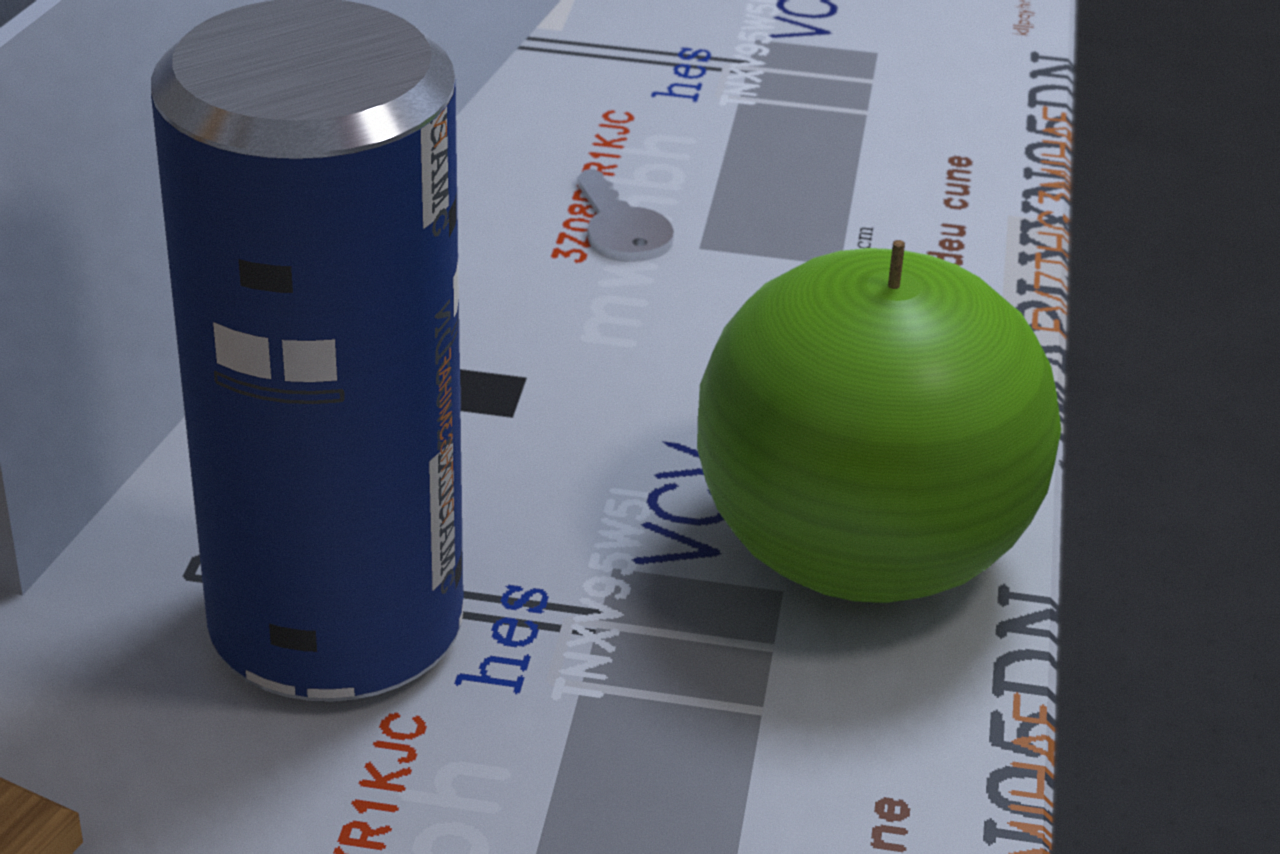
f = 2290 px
In camera coordinates, the key at (623,223) has a depth of 60.6cm.
Looking at the surface at (744,421) and the surface at (1064,526), the one further back is the surface at (1064,526).
Relative to the camera, the can at (318,339) sits at a depth of 40.5cm.
In this photo, of the surface at (185,180) and the surface at (964,527), the more distant one is the surface at (964,527).
Comparing the surface at (280,393) with the surface at (52,522), the object at greater depth is the surface at (52,522).
